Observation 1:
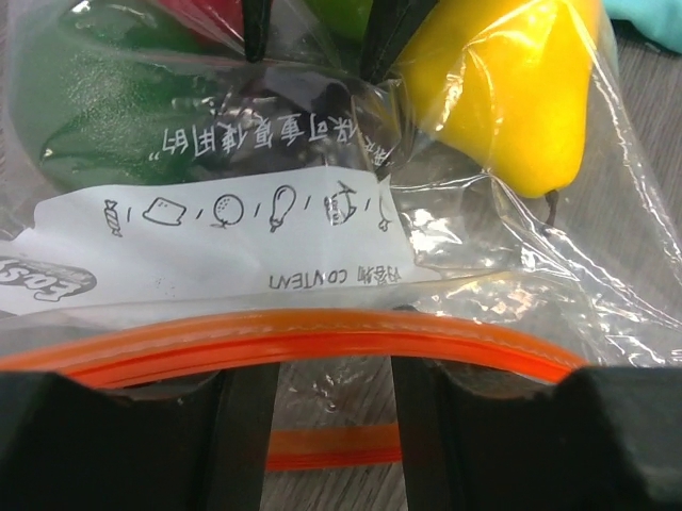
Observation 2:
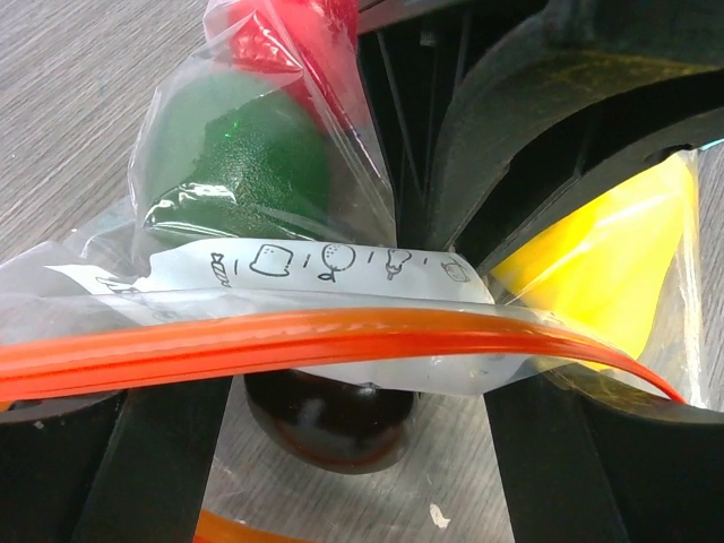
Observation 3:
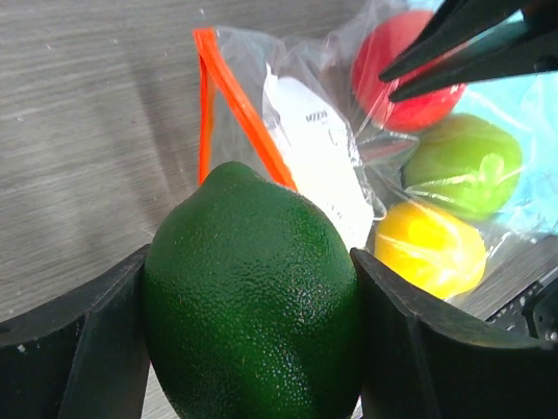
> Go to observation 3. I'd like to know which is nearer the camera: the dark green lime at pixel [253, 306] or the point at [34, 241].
The dark green lime at pixel [253, 306].
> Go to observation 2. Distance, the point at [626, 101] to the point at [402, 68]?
5.1cm.
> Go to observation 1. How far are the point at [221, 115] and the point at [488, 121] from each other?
9.7cm.
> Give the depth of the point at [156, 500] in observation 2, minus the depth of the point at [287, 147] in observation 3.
-11.2cm.
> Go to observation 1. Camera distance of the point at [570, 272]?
17.5cm.
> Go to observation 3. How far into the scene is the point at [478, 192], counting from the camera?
28.2cm.
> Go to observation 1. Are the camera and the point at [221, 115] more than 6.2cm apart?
Yes.
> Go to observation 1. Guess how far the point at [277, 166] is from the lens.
12.0cm.
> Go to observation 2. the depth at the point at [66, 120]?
20.9cm.
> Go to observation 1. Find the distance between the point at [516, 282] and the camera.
17.2cm.
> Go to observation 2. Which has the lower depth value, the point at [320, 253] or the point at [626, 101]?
The point at [626, 101].
